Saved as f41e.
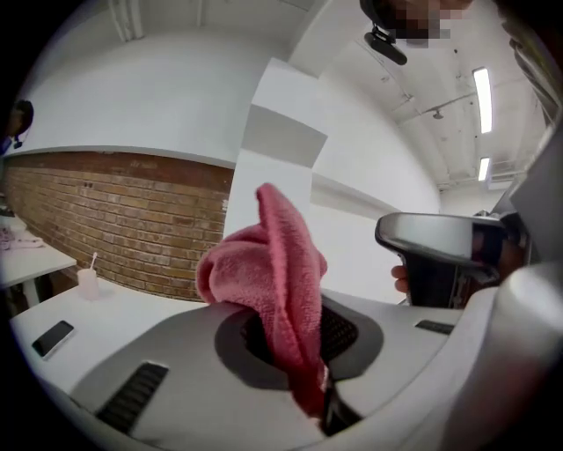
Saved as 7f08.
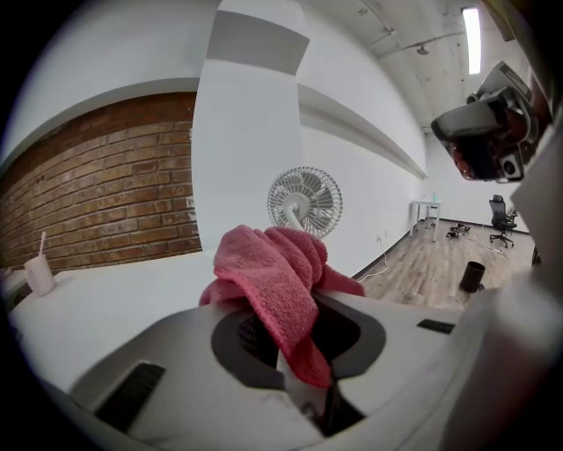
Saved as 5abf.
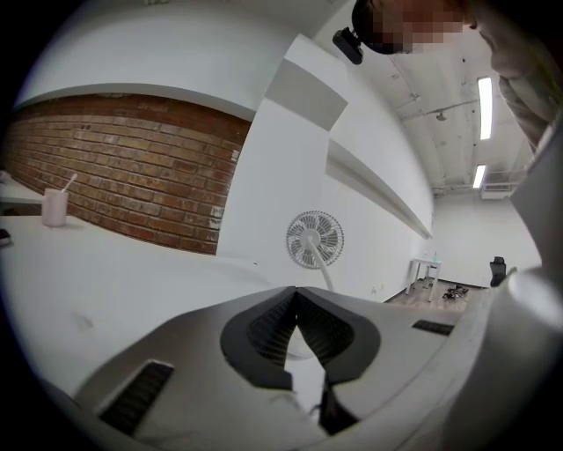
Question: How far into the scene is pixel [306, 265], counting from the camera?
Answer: About 30.8 cm

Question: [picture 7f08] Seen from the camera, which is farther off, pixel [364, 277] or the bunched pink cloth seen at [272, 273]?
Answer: Pixel [364, 277]

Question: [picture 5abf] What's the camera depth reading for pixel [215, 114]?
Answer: About 53.9 cm

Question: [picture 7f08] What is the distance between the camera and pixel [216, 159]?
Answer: About 36.3 cm

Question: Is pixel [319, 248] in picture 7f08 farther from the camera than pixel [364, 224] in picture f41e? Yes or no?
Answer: No

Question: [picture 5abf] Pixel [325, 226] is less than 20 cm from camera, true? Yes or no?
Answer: No

